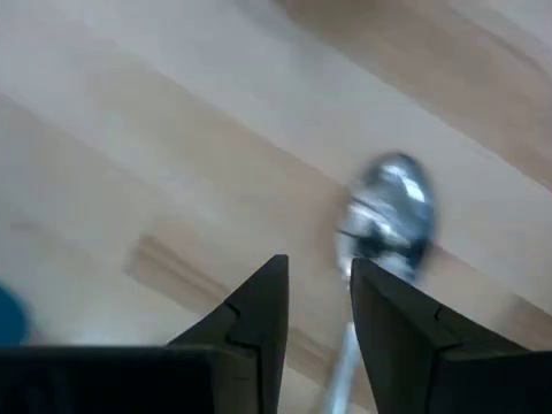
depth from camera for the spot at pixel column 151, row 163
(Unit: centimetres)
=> approximately 16.2 centimetres
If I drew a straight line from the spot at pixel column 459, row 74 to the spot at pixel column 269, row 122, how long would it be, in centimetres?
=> approximately 7.7 centimetres
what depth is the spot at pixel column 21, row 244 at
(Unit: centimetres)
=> approximately 17.5 centimetres
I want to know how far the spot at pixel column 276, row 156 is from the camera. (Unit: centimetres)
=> approximately 15.7 centimetres
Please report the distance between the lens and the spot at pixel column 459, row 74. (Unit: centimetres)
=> approximately 14.4 centimetres
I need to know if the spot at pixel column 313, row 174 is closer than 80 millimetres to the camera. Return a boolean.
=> false
